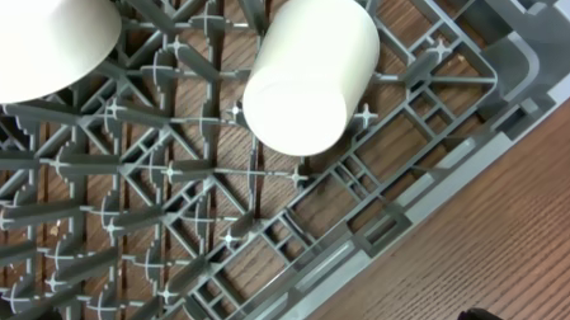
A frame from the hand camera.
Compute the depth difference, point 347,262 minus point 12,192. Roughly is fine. Around -0.11 m
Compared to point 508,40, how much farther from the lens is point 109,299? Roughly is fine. Around 0.05 m
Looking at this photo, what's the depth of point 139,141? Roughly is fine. Around 0.33 m
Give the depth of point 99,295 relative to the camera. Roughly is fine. Around 0.34 m
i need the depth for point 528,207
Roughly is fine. Around 0.32 m
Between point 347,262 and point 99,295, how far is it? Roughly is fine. Around 0.23 m
